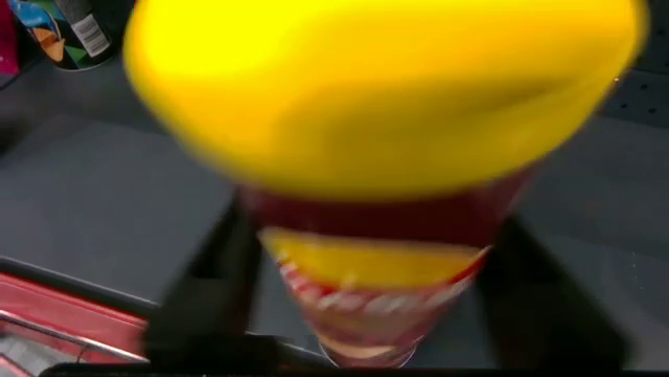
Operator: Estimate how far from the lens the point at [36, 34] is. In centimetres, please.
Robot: 31.9 centimetres.
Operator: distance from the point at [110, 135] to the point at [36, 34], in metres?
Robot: 0.123 metres.
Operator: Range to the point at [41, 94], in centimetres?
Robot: 33.8 centimetres.
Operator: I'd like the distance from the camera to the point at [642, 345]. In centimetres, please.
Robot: 22.2 centimetres.
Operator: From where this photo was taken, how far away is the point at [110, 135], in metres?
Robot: 0.312 metres.
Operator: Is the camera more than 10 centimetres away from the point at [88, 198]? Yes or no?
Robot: Yes.
